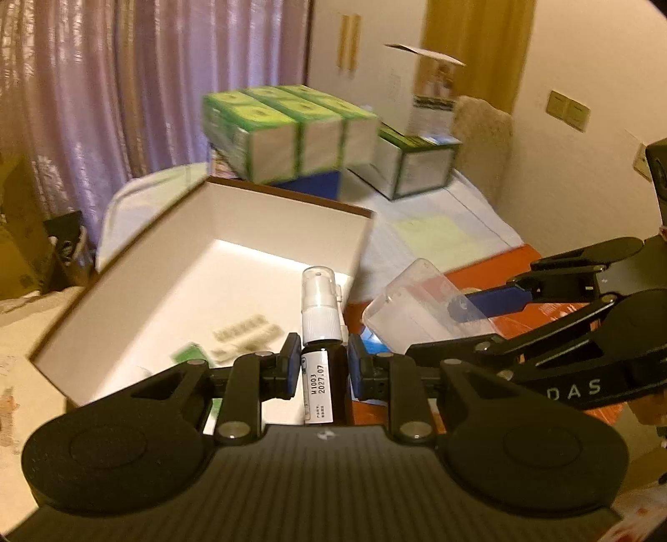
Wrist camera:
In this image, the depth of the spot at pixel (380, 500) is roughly 4.1 cm.
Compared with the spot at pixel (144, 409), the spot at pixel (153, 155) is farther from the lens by 119.4 cm.
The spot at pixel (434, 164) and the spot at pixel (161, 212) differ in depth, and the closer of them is the spot at pixel (161, 212).
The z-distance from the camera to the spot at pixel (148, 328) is 34.8 cm.
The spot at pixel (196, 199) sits 40.0 cm from the camera.
